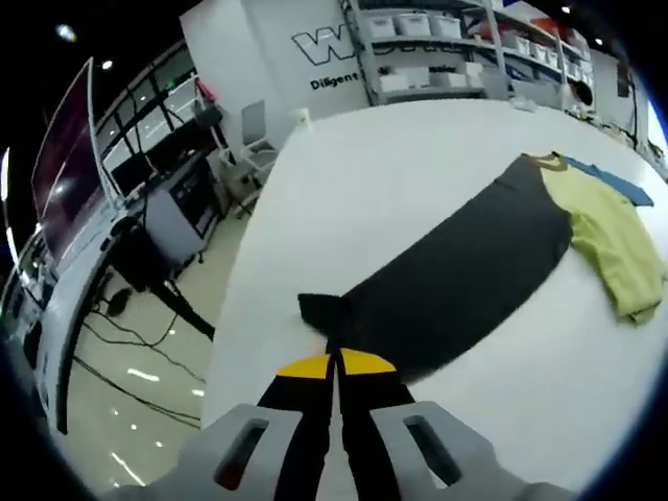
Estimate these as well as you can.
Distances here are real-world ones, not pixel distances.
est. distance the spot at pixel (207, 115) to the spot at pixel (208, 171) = 0.61 metres
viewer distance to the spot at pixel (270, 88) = 1.75 metres
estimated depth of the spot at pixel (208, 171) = 1.82 metres
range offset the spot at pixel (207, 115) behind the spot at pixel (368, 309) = 1.47 metres
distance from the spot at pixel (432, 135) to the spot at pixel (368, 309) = 0.43 metres
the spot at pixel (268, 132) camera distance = 2.05 metres
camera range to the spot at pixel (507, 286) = 0.14 metres
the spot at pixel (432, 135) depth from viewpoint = 0.41 metres
